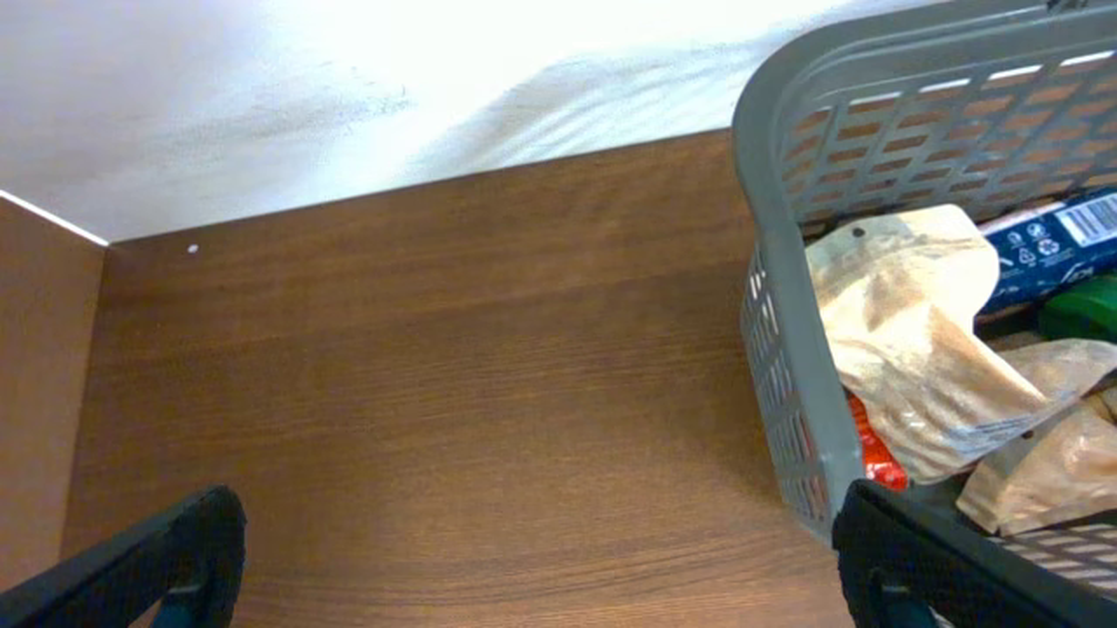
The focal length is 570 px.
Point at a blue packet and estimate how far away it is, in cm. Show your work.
Position in the image: (1053, 241)
Endpoints: (1035, 210), (1059, 288)
Size in the image = sqrt((1059 - 1035)^2 + (288 - 210)^2) = 82 px
Real size: about 6.0 cm
Distance = focal length * real size / size in the image = 570 * 6.0 / 82 = 41.7 cm
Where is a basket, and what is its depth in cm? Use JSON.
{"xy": [932, 105], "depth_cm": 31.2}
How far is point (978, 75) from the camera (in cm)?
29.5
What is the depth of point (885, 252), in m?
0.372
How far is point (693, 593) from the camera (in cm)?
45.7
